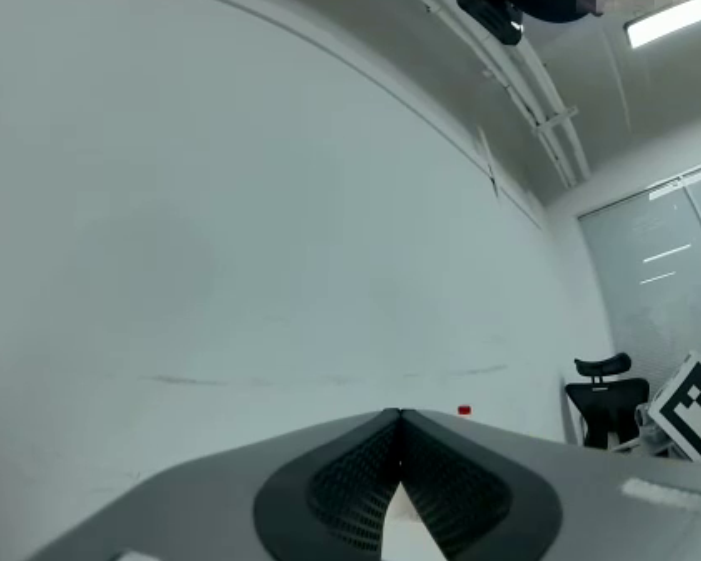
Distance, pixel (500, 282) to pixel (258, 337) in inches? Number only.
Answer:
37.3
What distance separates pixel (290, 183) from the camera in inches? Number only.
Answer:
20.8
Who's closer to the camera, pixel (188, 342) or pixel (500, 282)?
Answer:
pixel (188, 342)
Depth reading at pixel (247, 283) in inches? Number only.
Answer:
16.8
